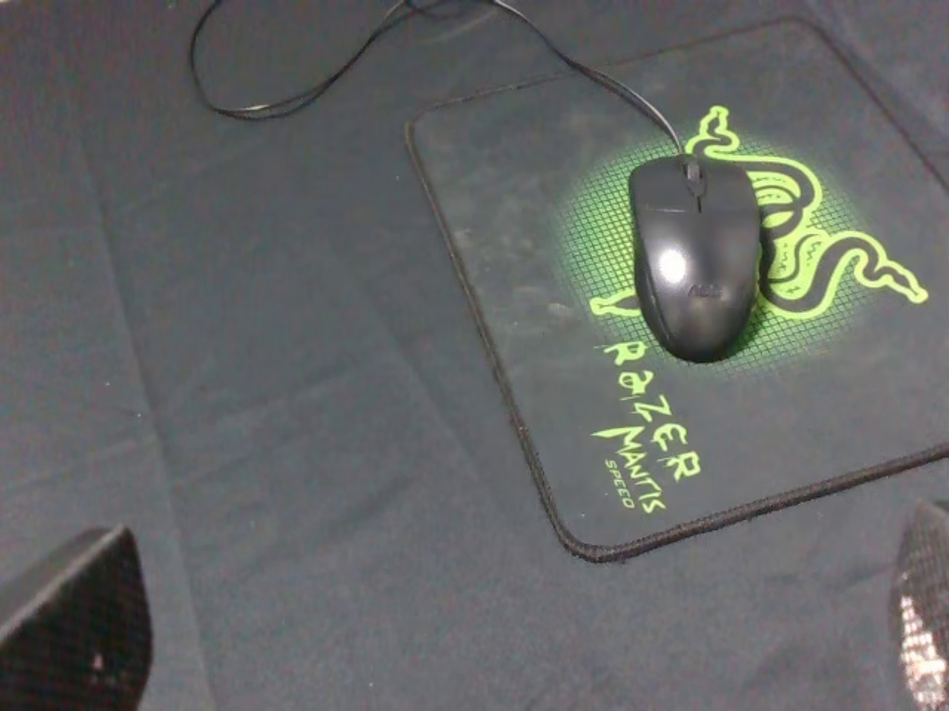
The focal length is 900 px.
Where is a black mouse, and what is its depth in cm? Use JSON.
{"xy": [697, 222], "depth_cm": 40.1}
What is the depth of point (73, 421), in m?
0.405
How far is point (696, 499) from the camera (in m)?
0.370
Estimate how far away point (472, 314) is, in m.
0.425
